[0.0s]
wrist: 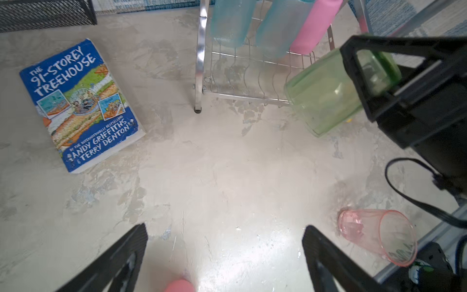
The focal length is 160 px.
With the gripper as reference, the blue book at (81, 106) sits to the left.
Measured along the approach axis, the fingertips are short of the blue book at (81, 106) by 22.6 centimeters.
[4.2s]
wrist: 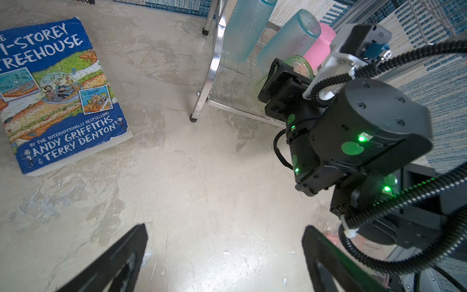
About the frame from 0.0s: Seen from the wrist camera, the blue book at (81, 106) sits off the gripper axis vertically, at 1.0 centimeters up.
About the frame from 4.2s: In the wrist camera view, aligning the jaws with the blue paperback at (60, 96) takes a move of 23.3 centimeters left and 3.6 centimeters up.
